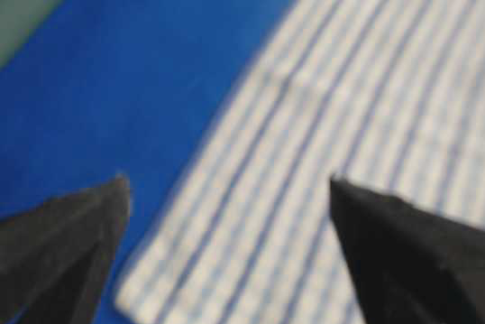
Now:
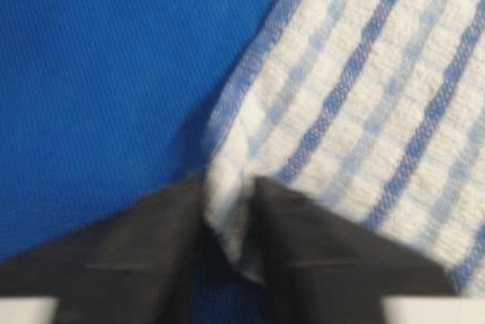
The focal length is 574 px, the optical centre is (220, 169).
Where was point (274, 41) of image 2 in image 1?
[151, 239]
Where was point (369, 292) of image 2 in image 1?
on the gripper
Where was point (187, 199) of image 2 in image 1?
on the gripper
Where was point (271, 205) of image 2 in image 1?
on the gripper
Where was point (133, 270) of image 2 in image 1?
on the gripper
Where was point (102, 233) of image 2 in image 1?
on the gripper
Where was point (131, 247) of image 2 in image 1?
on the gripper
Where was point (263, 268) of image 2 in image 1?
on the gripper
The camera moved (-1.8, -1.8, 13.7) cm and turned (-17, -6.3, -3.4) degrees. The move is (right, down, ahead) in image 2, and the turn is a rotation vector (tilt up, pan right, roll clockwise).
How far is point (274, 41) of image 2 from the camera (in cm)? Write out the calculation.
Same point in image 1: (151, 239)
Lens distortion: small
Without the rotation = (151, 239) rotated by (17, 6.3, 3.4) degrees = (216, 65)
Shift in x = 216 - 274 = -58 px
Pixels from centre = 216 - 220 = -4 px
Depth = (focal length * move right - pixels from centre * move ahead) / shift = (574 * (-1.8) - (-4) * 13.7) / (-58) = (-1033.2 - (-54.8)) / (-58) = -978.4 / (-58) = 16.9 cm
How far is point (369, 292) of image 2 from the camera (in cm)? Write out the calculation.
Same point in image 1: it moves with the camera, so can't triangulate
Depth by eye: about 8.8 cm
